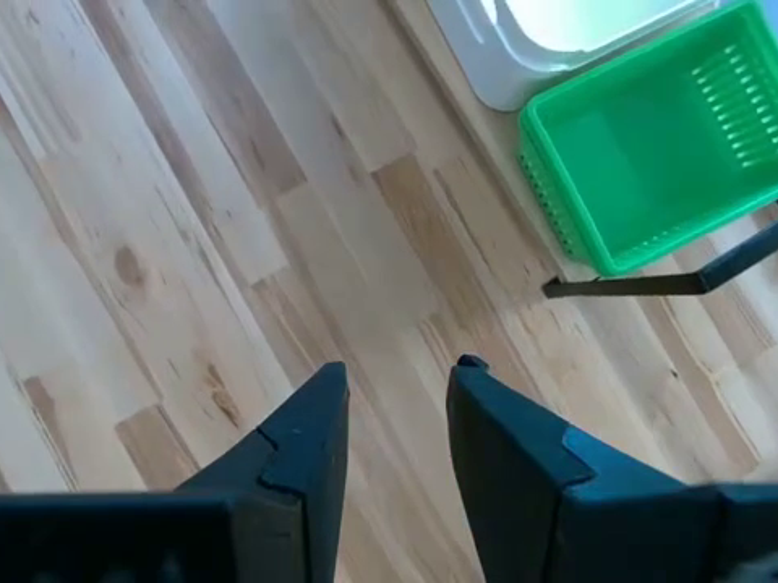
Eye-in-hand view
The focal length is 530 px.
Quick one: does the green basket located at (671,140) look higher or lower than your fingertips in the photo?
higher
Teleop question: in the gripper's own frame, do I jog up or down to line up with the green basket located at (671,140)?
up
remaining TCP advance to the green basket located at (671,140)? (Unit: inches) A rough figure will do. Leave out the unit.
11
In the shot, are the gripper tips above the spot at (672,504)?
yes
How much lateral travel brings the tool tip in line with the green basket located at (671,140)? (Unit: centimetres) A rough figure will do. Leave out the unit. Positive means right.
21
